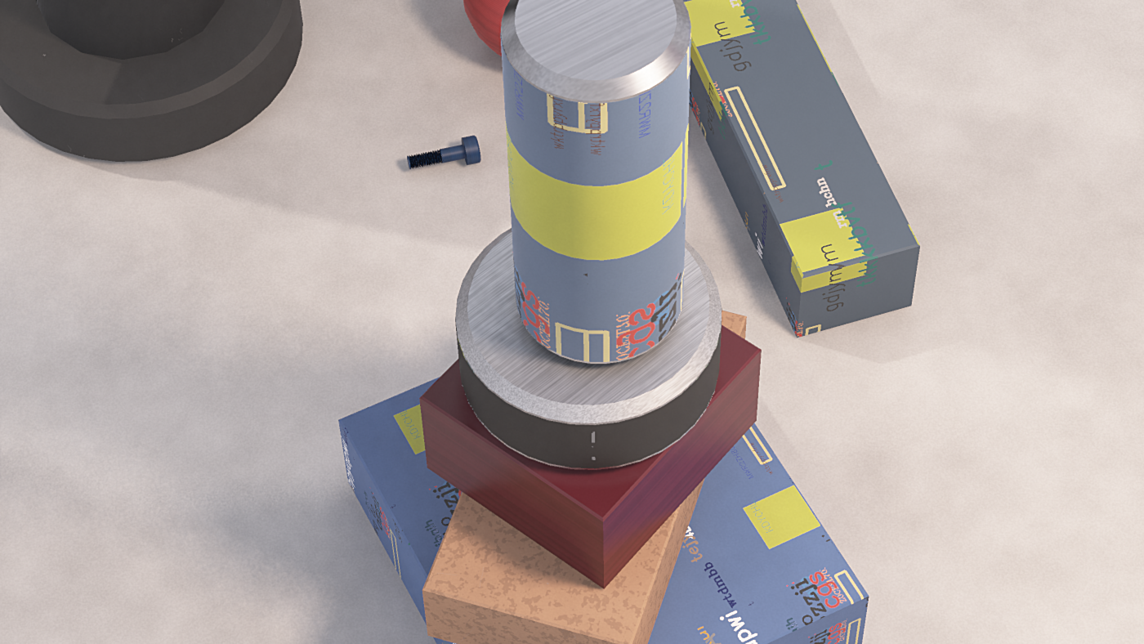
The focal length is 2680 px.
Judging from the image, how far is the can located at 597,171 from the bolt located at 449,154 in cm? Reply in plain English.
Straight line: 32.8 cm.
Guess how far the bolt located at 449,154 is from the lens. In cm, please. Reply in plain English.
Roughly 107.9 cm from the viewpoint.
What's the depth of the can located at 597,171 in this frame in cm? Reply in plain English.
It's 75.7 cm away.
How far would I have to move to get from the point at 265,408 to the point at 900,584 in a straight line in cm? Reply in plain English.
Approximately 24.8 cm.
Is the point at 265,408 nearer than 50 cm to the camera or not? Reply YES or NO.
NO
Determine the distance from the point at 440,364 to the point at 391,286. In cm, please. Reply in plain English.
Roughly 4.3 cm in a straight line.
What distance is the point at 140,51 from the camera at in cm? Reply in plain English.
Somewhere near 107.4 cm.
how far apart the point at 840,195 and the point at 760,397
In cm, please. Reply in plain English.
Around 8.3 cm, point to point.
